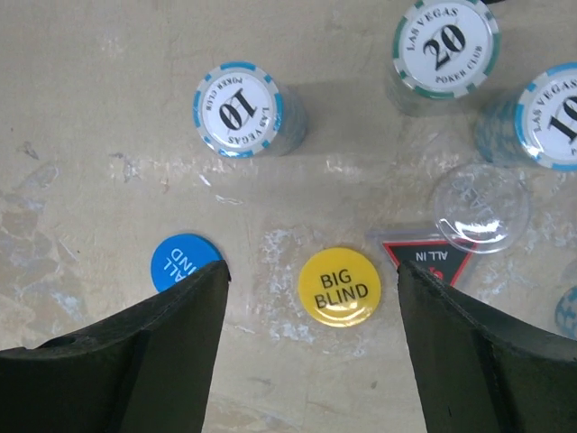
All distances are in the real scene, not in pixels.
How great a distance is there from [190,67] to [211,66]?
1.3 cm

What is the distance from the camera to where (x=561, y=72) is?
0.137 meters

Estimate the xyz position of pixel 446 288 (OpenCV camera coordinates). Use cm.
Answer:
(4.5, 2.0, 10.9)

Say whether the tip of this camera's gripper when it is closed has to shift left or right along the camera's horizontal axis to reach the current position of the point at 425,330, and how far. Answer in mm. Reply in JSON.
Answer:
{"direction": "right", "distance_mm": 32}

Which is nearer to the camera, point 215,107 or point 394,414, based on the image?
point 215,107

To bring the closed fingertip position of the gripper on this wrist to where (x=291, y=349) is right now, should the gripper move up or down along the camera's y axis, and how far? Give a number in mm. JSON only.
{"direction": "down", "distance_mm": 58}

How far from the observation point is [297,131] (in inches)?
8.10

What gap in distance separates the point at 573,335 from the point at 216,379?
0.216 meters

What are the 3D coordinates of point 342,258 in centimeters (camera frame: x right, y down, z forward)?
(3.2, 2.5, 23.0)

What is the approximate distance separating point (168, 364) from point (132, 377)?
0.018m

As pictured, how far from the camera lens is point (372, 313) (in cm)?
23.6

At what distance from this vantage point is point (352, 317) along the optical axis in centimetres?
23.3

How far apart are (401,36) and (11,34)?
0.253 m

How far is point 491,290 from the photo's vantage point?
0.714 ft

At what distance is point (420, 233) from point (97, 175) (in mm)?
208

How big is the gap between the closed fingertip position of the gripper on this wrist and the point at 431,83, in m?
0.093

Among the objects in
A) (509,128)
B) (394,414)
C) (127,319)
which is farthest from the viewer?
(394,414)

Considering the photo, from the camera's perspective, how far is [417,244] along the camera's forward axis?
21.4 cm

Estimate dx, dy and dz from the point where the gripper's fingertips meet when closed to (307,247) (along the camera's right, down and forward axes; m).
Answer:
(0.004, -0.009, 0.091)

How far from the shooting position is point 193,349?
10.8 cm

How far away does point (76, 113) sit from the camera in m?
0.261

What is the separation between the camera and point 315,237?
0.237 metres

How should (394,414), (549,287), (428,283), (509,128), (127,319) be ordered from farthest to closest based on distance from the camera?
1. (394,414)
2. (549,287)
3. (509,128)
4. (428,283)
5. (127,319)

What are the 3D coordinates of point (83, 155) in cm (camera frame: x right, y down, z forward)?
(-13.3, -4.0, 26.4)

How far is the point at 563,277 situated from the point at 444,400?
162mm

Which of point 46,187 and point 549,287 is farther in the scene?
point 46,187
